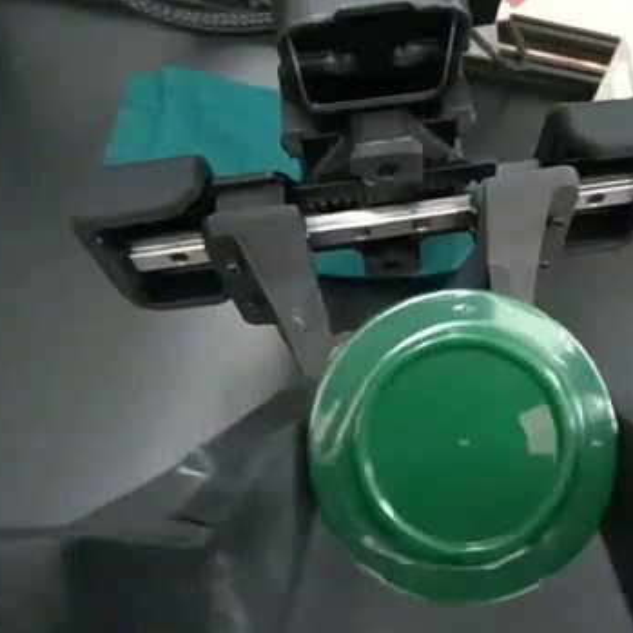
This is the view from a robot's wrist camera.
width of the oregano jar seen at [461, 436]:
45 mm
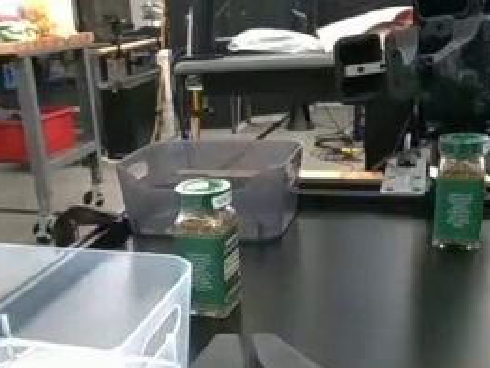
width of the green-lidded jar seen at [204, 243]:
50 mm
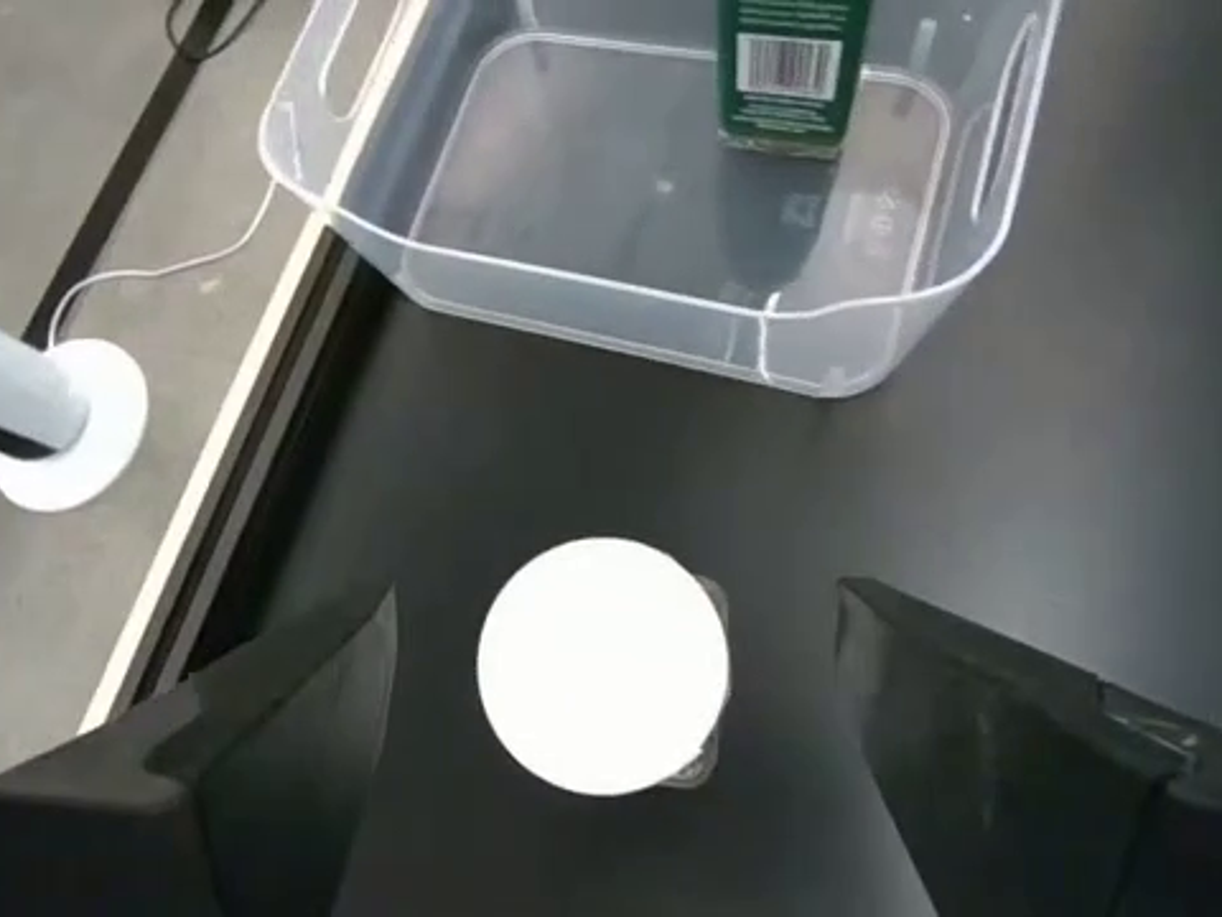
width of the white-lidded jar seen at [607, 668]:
45 mm
